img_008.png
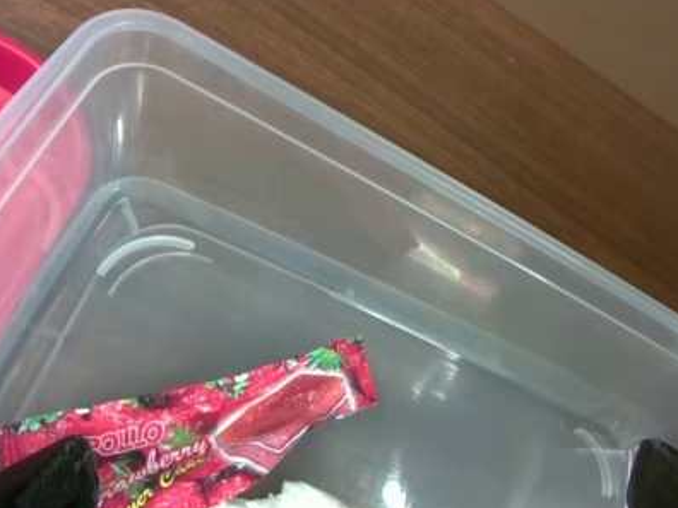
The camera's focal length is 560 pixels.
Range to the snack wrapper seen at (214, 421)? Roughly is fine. 20cm
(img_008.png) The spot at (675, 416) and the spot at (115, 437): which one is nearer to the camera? The spot at (115, 437)
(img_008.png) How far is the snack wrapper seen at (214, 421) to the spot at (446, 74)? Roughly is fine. 24cm
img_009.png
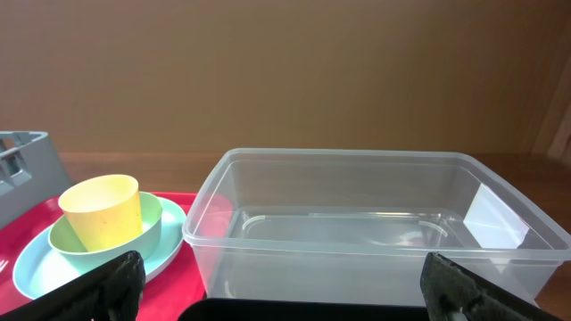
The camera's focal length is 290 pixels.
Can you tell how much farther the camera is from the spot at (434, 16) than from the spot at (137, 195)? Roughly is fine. 19cm
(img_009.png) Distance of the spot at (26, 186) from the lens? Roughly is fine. 42cm
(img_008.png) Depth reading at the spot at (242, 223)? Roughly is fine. 24cm
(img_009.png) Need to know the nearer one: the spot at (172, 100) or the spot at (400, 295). The spot at (400, 295)
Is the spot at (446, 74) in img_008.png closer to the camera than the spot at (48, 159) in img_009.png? Yes
